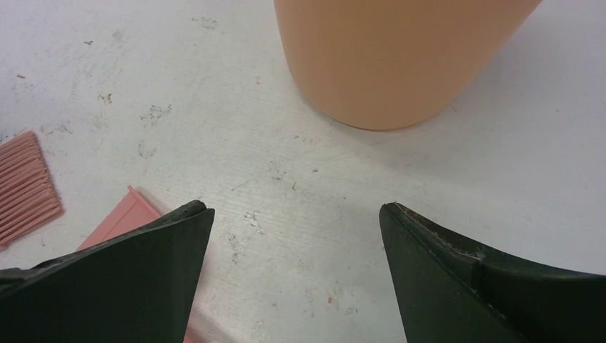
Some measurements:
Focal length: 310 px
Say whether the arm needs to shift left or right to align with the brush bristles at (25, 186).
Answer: Left
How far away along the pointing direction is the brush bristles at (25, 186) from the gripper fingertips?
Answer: 0.124 m
